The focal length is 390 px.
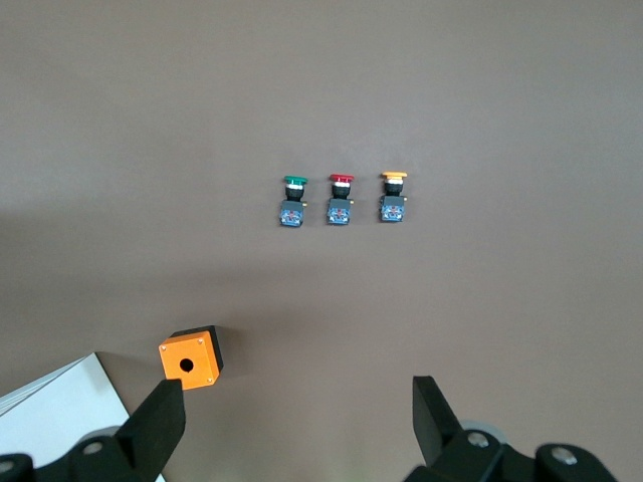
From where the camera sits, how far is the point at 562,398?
2.229 ft

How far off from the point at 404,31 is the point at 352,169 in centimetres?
22.9

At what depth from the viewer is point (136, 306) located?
654mm

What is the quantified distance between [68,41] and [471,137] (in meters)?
0.659

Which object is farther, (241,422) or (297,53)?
(241,422)

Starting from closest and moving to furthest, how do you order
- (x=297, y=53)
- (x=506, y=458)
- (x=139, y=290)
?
1. (x=506, y=458)
2. (x=297, y=53)
3. (x=139, y=290)

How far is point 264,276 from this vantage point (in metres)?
0.651

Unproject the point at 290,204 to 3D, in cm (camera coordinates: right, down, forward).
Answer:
(-5.2, -6.0, 61.2)

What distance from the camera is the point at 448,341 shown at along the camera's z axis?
2.186 ft

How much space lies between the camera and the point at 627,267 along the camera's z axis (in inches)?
25.72

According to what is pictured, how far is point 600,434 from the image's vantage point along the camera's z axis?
687 millimetres

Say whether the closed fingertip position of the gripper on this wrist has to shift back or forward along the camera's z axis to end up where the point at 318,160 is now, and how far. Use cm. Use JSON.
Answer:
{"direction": "forward", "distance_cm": 46.7}

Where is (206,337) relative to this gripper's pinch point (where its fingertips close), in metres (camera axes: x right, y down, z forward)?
(-0.175, 0.092, 0.452)

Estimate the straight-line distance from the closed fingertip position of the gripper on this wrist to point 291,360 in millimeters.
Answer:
526

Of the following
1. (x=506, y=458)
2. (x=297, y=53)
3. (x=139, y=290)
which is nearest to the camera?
(x=506, y=458)

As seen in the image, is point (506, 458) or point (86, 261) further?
point (86, 261)

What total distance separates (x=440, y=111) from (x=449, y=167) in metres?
0.090

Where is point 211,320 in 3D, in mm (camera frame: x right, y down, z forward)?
(-191, 133, 659)

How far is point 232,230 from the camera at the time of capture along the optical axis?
642 mm

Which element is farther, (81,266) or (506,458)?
(81,266)

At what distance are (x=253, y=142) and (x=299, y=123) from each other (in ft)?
0.264

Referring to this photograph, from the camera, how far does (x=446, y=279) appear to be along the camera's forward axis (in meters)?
0.654

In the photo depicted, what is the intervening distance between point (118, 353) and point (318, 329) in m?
0.347

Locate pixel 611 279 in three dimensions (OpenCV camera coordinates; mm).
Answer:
(490, 63, 656)

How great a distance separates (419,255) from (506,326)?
19.8 centimetres

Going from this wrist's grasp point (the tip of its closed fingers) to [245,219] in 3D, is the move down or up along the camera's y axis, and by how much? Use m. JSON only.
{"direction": "up", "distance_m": 0.098}

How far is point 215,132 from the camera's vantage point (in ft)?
2.048
